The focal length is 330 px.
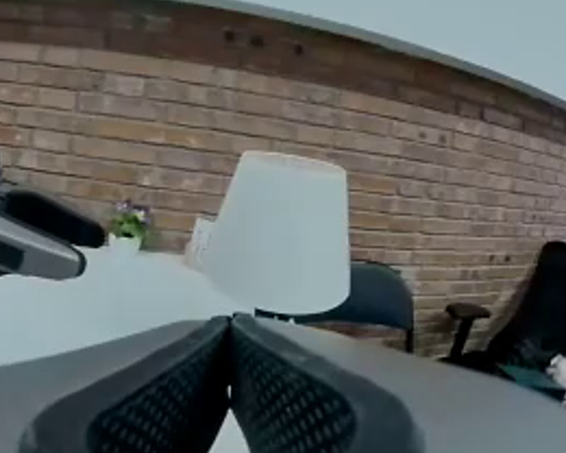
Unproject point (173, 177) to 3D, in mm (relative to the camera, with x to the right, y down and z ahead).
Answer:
(-295, -126, 844)

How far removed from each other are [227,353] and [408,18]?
898 mm

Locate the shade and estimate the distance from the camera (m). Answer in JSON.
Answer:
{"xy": [275, 234], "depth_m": 0.404}

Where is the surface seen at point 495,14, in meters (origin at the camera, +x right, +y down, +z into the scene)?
(0.664, -0.591, 0.780)

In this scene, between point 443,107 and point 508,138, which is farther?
point 508,138

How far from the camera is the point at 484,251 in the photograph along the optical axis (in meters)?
1.234

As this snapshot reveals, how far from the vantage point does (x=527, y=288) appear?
53.74 inches

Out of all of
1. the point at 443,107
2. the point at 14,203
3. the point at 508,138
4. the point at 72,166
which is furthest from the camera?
the point at 508,138

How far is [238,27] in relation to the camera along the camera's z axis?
2.446 ft

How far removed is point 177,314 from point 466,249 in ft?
3.447

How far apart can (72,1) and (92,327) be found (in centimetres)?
79.3

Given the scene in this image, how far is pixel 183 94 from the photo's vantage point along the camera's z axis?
0.775 m

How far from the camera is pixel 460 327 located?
1.213 meters

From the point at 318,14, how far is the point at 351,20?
3.37 inches

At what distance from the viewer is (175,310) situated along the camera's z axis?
0.693m

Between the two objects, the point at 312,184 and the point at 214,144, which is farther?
the point at 214,144

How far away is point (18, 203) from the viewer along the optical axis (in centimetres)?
23.1

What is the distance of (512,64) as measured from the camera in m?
0.850
